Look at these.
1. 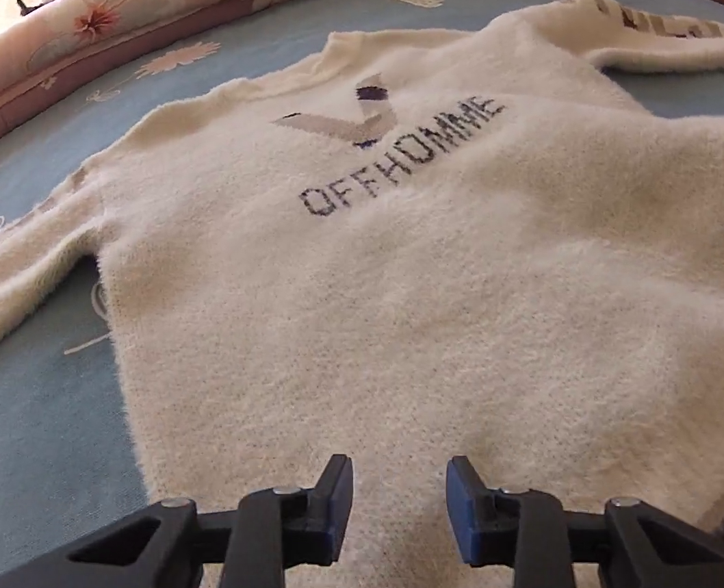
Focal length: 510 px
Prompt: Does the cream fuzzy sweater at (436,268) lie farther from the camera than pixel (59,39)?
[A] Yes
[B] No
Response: B

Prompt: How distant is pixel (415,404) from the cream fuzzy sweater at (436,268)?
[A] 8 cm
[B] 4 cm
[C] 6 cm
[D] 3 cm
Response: A

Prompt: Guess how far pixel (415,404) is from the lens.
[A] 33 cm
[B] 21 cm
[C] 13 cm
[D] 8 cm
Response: B

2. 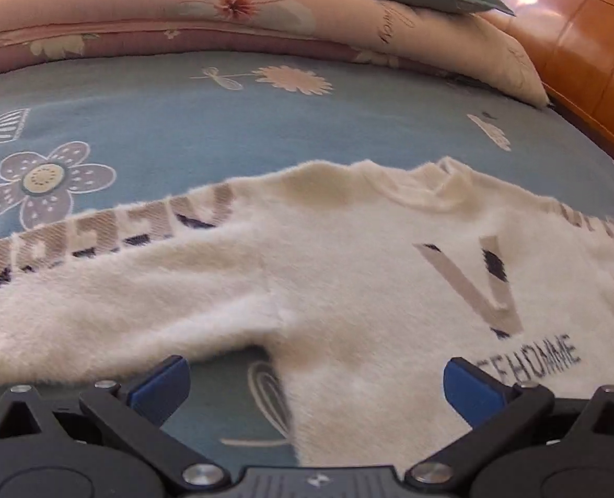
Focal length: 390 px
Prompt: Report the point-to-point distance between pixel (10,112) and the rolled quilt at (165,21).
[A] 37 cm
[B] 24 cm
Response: A

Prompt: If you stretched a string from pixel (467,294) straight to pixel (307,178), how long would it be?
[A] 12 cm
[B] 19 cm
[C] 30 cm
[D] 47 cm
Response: B

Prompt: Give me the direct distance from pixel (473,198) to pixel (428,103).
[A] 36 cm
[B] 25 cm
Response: A

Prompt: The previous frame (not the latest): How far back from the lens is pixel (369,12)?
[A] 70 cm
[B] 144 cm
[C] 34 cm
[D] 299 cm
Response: A

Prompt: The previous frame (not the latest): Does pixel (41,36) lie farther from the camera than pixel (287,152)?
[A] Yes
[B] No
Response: A

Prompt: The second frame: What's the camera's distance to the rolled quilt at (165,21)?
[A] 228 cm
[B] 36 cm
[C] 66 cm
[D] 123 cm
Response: C

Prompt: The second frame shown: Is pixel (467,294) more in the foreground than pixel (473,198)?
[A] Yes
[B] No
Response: A

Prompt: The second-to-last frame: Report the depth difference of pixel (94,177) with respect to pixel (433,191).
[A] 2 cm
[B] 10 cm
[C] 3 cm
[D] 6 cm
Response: B

